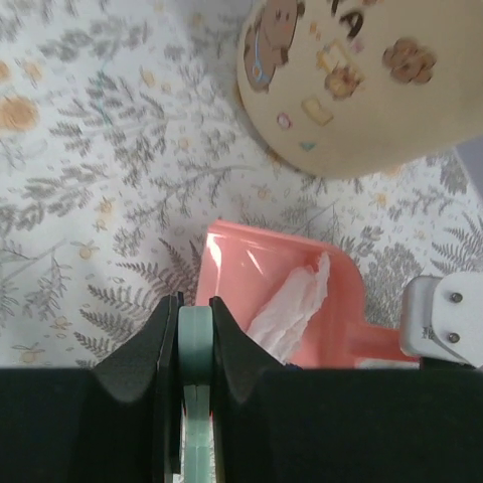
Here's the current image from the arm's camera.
fingertips to the pink dustpan at (251,257) along approach axis - 13.8 cm
the pink dustpan at (251,257) side relative to gripper (left/right) - right
